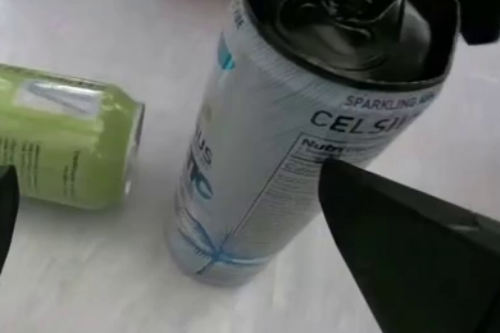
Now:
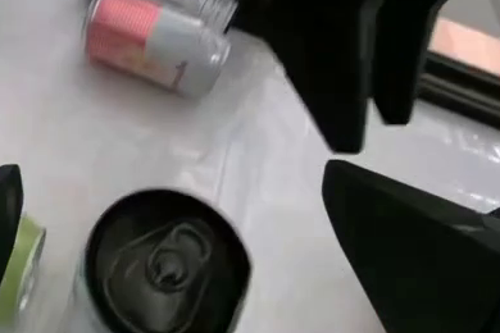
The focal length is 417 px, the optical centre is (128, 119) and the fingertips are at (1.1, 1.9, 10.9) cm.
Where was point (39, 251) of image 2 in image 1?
[139, 132]
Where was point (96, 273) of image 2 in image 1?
[263, 12]
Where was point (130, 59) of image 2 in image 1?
out of view
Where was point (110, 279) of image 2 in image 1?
[284, 21]
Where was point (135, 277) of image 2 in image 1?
[310, 17]
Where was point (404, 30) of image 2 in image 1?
out of view
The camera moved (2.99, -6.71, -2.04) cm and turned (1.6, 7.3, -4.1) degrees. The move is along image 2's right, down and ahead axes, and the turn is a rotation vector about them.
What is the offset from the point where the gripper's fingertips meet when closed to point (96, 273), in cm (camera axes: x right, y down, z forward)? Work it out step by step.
Match in image 1: (263, 12)
Lens distortion: small
With the camera's turn undone = (263, 12) rotated by (-1.6, -7.3, 4.1) degrees = (212, 35)
Disparity in y = 35 - 273 = -238 px
Pixels from centre = 35 - 119 = -84 px
Depth = (focal length * move down - pixels from centre * move ahead) / disparity = (417 * (-6.71) - (-84) * (-2.04)) / (-238) = (-2798.07 - 171.36) / (-238) = -2969.43 / (-238) = 12.5 cm
Right of the camera = (x - centre x) * depth / focal length = (96 - 128) * 12.5 / 417 = -1.0 cm
Down from the camera = (y - centre y) * depth / focal length = (273 - 119) * 12.5 / 417 = 4.6 cm
Offset = (right, down, depth) - fingertips = (-1.0, 4.6, 12.5) - (1.1, 1.9, 10.9) = (-2.1, 2.7, 1.6) cm
Is that point where the fingertips would close? no
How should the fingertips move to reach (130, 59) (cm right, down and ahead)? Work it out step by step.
Match in image 1: out of view, so can't triangulate
Depth ~ 35.5 cm
Right of the camera = (x - centre x) * depth / focal length = (130 - 128) * 35.5 / 417 = 0.2 cm
Down from the camera = (y - centre y) * depth / focal length = (59 - 119) * 35.5 / 417 = -5.1 cm
Offset = (right, down, depth) - fingertips = (0.2, -5.1, 35.5) - (1.1, 1.9, 10.9) = (-0.9, -7.0, 24.6) cm
Is that point where the fingertips would close? no
